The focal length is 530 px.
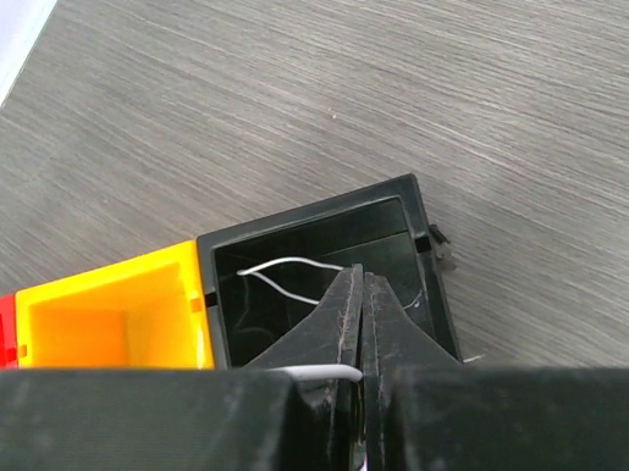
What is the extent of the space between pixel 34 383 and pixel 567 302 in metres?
0.29

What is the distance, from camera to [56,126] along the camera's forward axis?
44.4cm

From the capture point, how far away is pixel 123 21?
17.17 inches

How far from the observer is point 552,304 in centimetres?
28.4

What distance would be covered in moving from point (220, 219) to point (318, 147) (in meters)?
0.08

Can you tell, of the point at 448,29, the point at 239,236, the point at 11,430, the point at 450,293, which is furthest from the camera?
the point at 448,29

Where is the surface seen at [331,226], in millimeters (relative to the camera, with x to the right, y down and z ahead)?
(10, -5, 277)

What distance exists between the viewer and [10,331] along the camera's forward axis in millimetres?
320

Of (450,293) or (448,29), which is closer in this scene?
(450,293)

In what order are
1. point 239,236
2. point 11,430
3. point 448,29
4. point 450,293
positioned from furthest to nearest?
point 448,29
point 450,293
point 239,236
point 11,430

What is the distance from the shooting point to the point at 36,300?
31.6 centimetres

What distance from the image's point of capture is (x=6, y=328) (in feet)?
1.05

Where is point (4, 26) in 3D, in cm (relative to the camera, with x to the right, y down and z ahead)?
(-27.8, -19.0, 50.3)

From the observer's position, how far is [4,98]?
18.57 inches

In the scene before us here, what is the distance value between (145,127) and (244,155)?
9.0 centimetres

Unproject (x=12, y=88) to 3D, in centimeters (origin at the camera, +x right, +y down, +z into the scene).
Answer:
(-25.2, -12.4, 47.0)

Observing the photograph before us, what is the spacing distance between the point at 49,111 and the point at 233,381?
47.7 centimetres

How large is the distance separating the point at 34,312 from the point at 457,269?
0.24 metres

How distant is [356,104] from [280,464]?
0.33 meters

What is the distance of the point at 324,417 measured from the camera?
0.05 metres

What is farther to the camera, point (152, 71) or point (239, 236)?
point (152, 71)

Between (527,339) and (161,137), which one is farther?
(161,137)

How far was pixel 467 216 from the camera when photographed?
1.017ft
